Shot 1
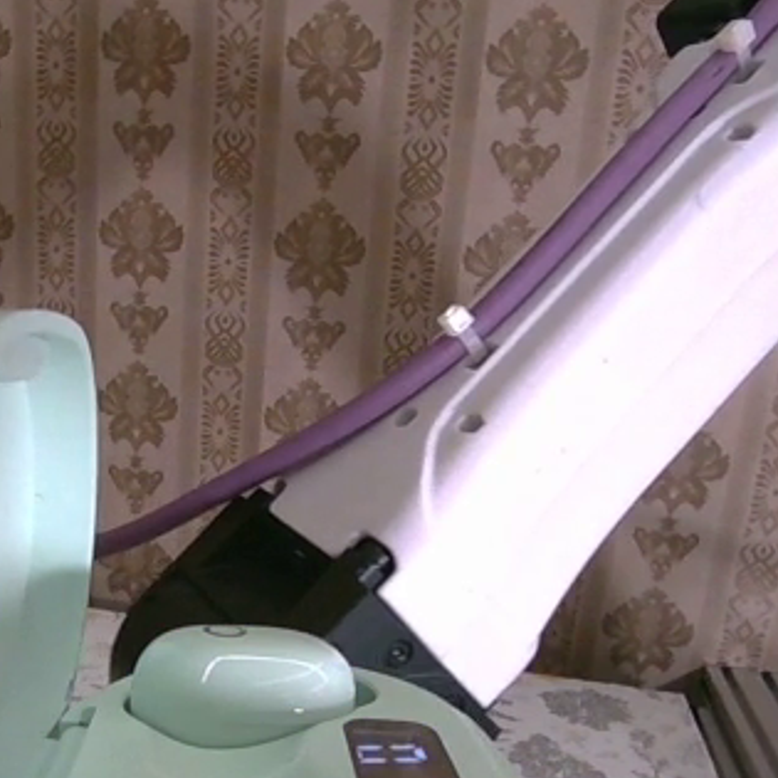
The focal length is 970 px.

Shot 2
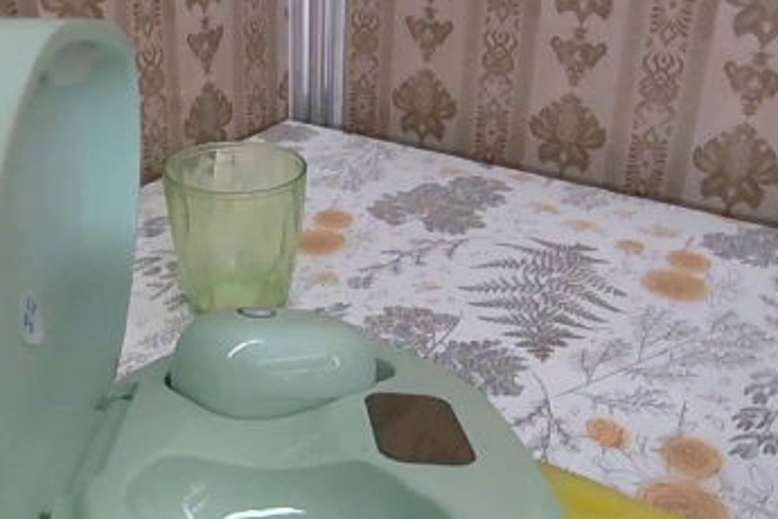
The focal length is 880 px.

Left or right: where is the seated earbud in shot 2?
Left
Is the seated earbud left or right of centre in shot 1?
Left
